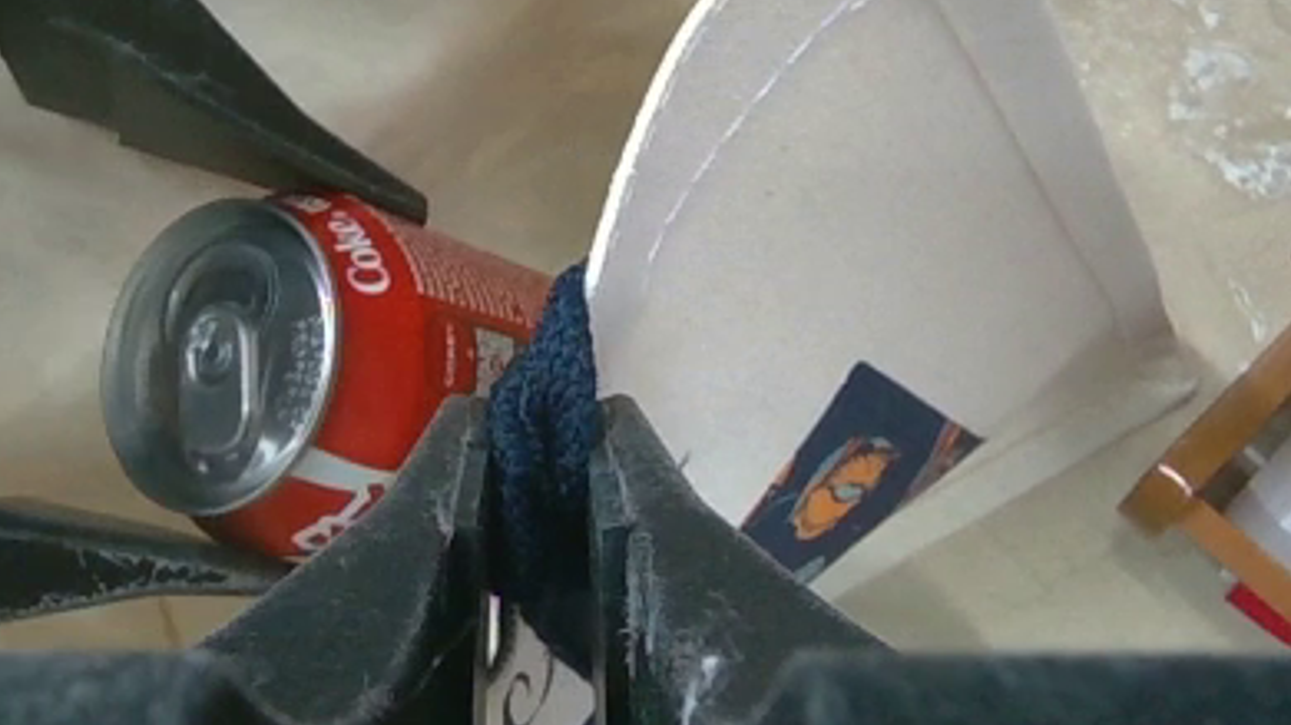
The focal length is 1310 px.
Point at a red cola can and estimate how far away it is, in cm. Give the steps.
Pixel: (289, 339)
Opposite edges: (235, 541), (369, 206)
Span in the image = √((369 - 235)² + (541 - 206)²) = 361 px
Real span ≈ 6.1 cm
Distance = focal length · real span / span in the image = 1310 · 6.1 / 361 = 22.1 cm
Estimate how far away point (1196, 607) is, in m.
0.332
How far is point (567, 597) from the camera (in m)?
0.138
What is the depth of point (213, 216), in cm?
22.8
